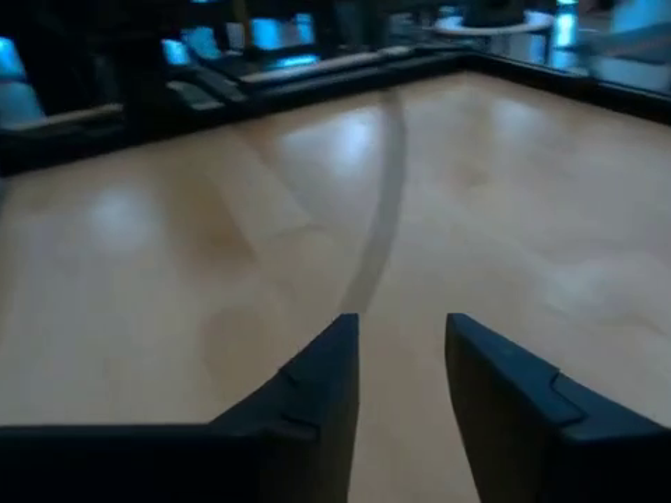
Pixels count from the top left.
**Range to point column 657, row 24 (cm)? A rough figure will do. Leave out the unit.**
380

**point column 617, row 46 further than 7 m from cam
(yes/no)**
No.

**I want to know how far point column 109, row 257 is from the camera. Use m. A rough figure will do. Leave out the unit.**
0.28

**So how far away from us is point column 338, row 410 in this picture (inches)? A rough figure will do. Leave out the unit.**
3

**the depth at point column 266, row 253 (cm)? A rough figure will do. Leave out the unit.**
27

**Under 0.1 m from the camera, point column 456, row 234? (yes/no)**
No.

